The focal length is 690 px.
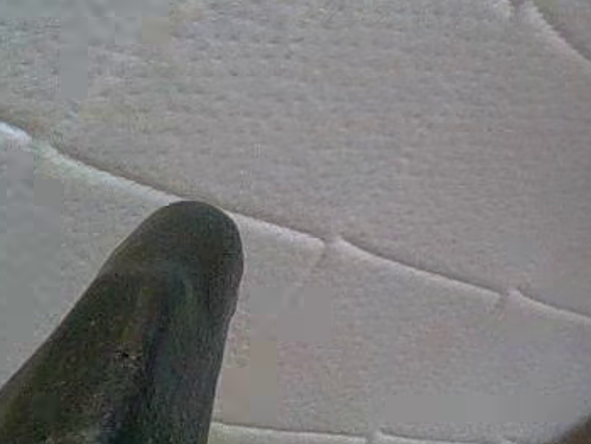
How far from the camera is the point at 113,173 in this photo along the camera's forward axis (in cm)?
22.5

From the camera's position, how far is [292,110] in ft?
0.75

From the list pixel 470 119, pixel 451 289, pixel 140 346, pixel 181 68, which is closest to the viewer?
pixel 140 346

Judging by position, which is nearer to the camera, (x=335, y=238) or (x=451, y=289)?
(x=335, y=238)

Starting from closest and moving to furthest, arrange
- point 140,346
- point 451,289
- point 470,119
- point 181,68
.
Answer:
point 140,346, point 181,68, point 470,119, point 451,289

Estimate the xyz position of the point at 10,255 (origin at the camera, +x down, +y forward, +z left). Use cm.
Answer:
(1.1, 23.6, 9.1)

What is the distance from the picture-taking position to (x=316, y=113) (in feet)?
0.76

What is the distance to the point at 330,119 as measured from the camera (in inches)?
9.24

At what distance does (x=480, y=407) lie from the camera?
0.40 m

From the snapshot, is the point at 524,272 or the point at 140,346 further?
the point at 524,272

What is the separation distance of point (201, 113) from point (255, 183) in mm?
35

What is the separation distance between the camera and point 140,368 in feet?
0.22

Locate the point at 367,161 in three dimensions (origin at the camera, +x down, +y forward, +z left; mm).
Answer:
(-22, 252, -26)

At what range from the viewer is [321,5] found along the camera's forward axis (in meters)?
0.21

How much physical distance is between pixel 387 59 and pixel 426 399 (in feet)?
0.71

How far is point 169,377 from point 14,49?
0.15m

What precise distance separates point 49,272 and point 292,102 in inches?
3.94

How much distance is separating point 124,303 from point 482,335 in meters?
0.30

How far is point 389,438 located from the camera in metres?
0.39

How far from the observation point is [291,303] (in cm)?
29.0

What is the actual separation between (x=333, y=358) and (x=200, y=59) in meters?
0.17

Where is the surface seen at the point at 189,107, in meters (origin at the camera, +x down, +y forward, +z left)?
(-0.035, 0.217, 0.032)
